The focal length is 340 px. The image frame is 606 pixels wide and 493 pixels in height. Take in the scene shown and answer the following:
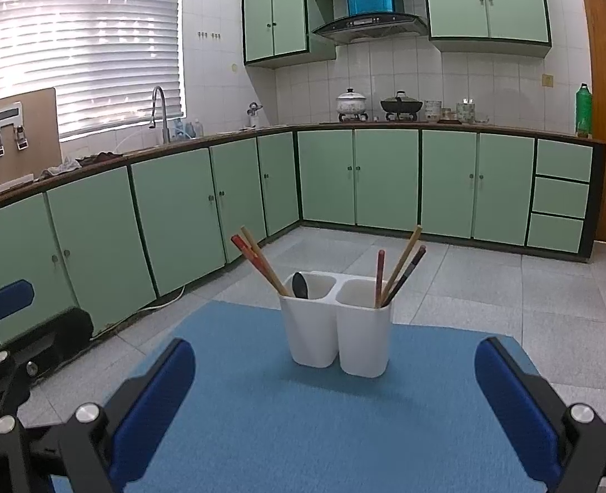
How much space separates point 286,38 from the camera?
7.552 ft

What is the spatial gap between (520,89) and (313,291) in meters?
2.409

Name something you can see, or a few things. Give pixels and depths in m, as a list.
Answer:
- grey tiled floor [584, 306]: 1.244 m
- dark spoon [301, 285]: 0.487 m
- white two-compartment utensil holder [344, 329]: 0.426 m
- blue mat [323, 468]: 0.315 m

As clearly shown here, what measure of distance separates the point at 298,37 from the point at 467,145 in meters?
1.486

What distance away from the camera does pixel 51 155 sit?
4.007ft

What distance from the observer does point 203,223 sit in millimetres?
1821

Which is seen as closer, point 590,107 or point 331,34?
point 590,107

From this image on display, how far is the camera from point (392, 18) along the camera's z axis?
1.831 m

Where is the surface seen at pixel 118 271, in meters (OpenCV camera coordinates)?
(-0.869, 0.116, 1.434)

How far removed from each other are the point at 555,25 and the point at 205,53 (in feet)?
8.635

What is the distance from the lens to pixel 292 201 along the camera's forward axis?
100.93 inches

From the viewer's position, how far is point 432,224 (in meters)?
2.149

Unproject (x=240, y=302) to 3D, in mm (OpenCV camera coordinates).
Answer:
(-317, 279, 1684)

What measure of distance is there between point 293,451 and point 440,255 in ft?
6.082

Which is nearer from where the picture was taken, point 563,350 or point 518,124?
point 563,350

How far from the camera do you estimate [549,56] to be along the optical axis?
5.495 ft

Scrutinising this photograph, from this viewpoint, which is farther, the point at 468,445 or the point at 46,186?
the point at 46,186

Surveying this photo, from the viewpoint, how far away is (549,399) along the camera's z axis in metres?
0.065
